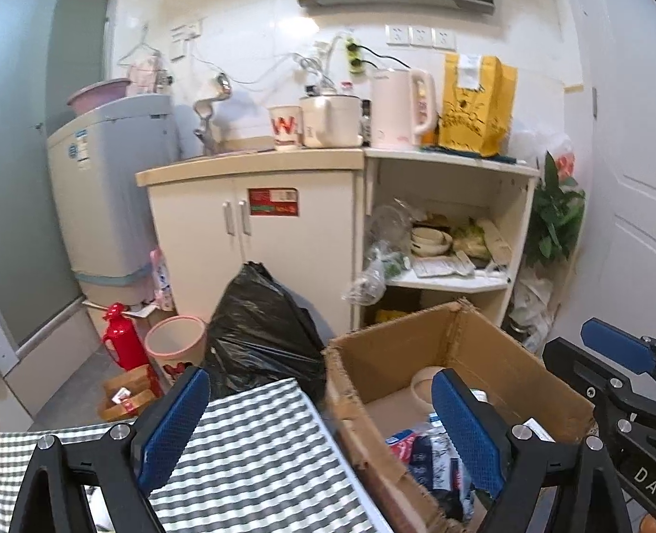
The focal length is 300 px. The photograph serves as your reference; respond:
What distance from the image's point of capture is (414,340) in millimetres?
400

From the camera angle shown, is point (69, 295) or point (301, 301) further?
point (69, 295)

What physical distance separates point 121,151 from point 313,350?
93.3cm

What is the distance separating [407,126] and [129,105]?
0.941 metres

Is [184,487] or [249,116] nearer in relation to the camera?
[184,487]

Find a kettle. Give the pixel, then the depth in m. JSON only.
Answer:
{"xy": [401, 108], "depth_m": 0.704}

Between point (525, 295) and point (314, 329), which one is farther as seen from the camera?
point (525, 295)

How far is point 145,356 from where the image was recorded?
966 mm

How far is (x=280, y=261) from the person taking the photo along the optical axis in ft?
2.821

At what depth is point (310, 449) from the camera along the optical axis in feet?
0.987

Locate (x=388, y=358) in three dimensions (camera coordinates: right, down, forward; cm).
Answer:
(8.5, 12.7, 39.3)

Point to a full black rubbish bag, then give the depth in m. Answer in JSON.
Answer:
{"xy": [259, 334], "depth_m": 0.807}

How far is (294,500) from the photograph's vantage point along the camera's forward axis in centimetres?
24.1

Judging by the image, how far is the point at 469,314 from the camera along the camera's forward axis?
0.397 metres

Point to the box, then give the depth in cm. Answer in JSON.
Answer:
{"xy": [428, 344], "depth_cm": 41.7}

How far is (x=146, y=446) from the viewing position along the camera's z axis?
5.7 centimetres

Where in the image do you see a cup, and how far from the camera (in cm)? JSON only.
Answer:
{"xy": [286, 127], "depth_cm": 73.2}

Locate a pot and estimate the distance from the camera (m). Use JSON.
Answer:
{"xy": [332, 120], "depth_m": 0.697}

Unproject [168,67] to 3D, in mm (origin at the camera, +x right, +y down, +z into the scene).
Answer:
(-737, -966, 1027)

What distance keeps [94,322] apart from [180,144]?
3.107 feet

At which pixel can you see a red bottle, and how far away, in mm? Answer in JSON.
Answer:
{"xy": [122, 339], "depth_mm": 862}

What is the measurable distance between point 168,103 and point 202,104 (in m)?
0.176

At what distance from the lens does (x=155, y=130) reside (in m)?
0.938
